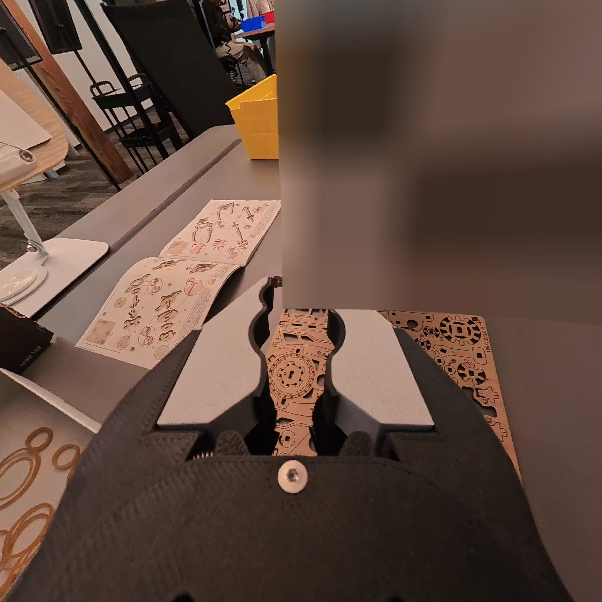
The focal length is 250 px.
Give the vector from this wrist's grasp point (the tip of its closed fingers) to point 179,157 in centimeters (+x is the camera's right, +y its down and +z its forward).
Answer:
(-30.4, -34.6, 48.0)

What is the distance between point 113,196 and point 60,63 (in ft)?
15.08

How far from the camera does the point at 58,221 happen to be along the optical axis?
7.411ft

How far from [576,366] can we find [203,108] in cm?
114.5

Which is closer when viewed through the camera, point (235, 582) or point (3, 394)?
point (235, 582)

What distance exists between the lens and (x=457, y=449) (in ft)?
0.19

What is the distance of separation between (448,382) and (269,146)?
553mm

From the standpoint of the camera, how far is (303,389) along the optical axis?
0.20m

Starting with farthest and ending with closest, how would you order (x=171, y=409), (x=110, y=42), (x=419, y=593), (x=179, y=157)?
(x=110, y=42)
(x=179, y=157)
(x=171, y=409)
(x=419, y=593)

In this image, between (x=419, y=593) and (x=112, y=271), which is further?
(x=112, y=271)

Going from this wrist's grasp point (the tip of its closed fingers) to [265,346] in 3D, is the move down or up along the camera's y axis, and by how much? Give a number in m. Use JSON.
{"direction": "down", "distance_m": 0.057}

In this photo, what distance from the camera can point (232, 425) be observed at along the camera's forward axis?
67mm

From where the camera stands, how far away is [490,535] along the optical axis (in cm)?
4.3

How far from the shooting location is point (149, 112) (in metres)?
4.40

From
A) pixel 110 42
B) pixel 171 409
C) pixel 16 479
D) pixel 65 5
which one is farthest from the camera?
pixel 110 42

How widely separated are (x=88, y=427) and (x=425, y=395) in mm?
223

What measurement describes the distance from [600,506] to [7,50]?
289.2cm

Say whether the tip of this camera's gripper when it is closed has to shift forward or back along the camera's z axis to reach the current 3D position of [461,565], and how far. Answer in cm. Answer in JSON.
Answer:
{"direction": "back", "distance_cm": 11.3}

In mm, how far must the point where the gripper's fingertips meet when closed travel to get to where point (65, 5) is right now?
3178

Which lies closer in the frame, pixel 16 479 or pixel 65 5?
pixel 16 479

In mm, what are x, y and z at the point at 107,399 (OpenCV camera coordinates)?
(-175, 89, 228)

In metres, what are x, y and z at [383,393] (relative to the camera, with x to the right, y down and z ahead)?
(0.023, 0.026, 0.070)

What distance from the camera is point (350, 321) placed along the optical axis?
98 millimetres

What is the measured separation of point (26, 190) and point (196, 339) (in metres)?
4.54

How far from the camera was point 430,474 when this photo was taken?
0.05m

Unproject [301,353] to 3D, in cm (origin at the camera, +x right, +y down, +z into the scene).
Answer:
(0.0, 4.6, 22.5)

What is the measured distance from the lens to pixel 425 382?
74mm
